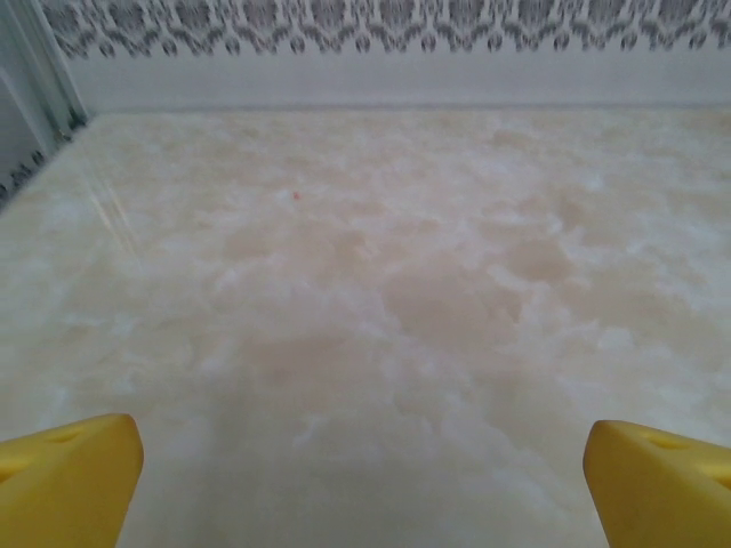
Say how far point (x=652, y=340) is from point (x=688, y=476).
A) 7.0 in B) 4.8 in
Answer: A) 7.0 in
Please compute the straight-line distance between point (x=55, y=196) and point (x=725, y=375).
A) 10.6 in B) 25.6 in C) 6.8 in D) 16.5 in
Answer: D) 16.5 in
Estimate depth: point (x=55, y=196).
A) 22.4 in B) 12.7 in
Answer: B) 12.7 in
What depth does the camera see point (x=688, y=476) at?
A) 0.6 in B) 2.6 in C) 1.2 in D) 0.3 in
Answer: B) 2.6 in
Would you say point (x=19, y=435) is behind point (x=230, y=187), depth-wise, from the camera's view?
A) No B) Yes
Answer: A) No
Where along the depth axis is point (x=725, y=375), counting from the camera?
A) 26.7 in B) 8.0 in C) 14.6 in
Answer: B) 8.0 in
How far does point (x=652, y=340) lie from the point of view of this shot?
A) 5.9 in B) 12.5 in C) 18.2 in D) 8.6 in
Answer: D) 8.6 in
